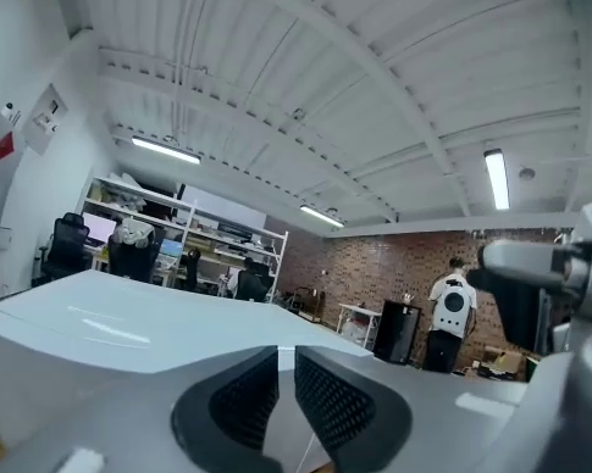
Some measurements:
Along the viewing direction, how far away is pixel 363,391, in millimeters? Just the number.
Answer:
55
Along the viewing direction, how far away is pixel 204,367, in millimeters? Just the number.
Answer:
64
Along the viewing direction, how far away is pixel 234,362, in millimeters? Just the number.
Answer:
71
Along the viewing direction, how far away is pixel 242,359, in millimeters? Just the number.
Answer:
75
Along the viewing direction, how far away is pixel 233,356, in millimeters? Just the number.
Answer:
76
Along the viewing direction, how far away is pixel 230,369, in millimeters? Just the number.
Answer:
65
